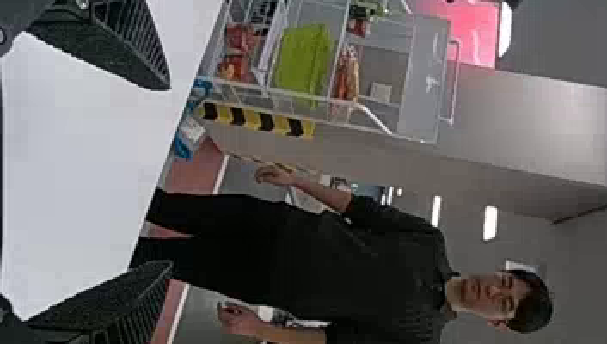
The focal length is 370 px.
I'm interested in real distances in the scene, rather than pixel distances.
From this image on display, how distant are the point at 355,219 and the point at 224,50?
103.8cm

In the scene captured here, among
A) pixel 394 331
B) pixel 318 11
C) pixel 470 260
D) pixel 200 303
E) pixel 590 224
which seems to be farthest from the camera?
pixel 470 260

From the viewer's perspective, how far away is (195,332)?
307.8 cm

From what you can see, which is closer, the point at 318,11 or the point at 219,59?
the point at 219,59

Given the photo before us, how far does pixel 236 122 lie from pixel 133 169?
197.4 cm

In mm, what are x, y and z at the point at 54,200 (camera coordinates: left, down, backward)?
(242, 28, -367)

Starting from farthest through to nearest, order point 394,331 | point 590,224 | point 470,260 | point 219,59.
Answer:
point 470,260, point 590,224, point 219,59, point 394,331

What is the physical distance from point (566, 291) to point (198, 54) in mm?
3044

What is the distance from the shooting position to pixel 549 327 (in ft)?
8.828

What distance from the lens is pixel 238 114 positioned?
7.985 feet

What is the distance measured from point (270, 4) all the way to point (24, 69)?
8.221 ft

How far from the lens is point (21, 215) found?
13.13 inches

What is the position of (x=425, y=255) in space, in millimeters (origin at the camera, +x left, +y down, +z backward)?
(-396, 271, -1195)

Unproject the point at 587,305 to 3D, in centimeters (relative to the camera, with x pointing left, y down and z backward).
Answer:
(-185.5, 87.2, -235.6)

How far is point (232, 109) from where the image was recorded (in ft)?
8.003

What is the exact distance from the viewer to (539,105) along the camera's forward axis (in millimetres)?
2234

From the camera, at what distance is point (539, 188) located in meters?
2.329

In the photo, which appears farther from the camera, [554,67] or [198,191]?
[554,67]

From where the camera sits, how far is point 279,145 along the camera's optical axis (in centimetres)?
271.4

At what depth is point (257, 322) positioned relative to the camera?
1.122 metres

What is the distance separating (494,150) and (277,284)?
167.4cm

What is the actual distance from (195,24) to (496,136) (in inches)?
83.14

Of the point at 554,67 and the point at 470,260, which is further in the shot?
the point at 470,260
